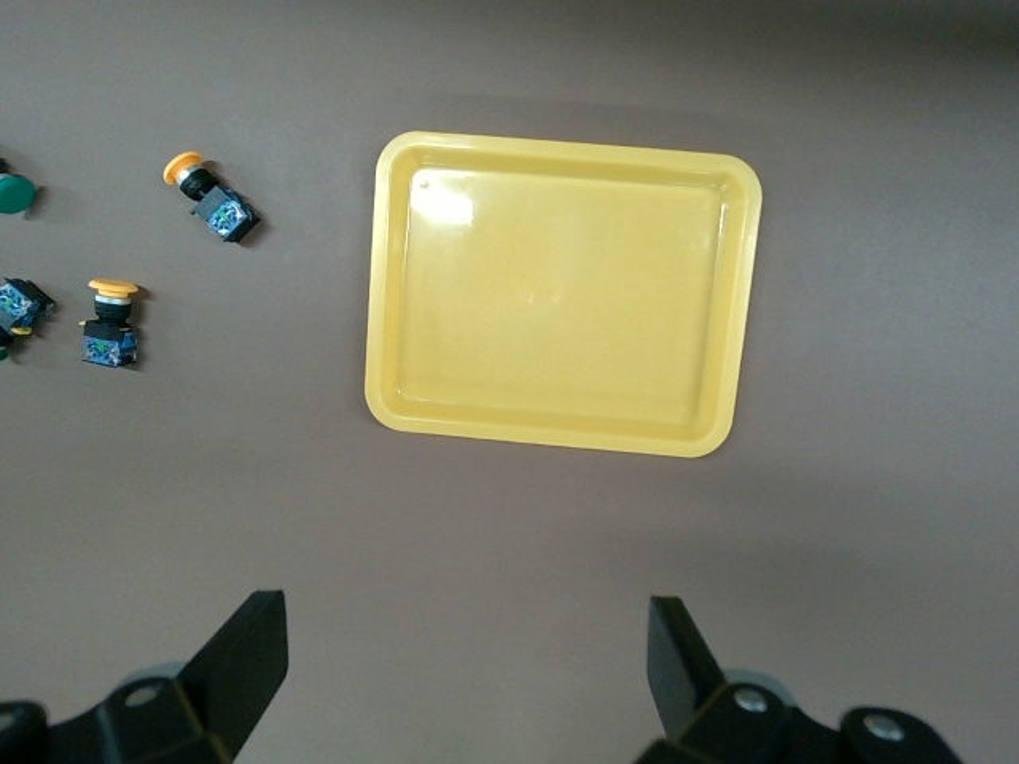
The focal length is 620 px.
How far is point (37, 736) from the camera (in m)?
0.100
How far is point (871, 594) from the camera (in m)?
0.592
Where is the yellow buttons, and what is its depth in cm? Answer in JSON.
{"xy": [110, 322], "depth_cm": 57.5}
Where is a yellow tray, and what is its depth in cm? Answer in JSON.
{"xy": [382, 285], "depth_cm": 55.4}
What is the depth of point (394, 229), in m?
0.555
